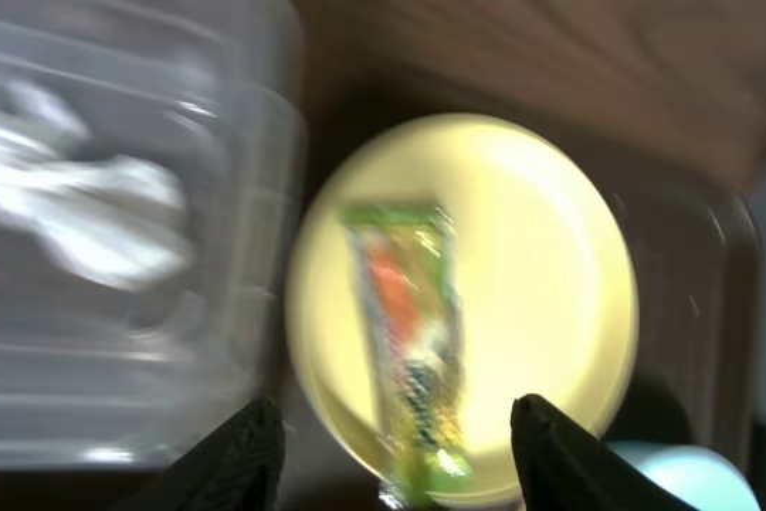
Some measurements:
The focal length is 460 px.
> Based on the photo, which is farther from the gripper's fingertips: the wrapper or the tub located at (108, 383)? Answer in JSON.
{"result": "tub"}
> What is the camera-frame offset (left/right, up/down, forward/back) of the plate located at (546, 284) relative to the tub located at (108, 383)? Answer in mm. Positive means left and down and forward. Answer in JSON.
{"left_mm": -207, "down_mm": -38, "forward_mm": 64}
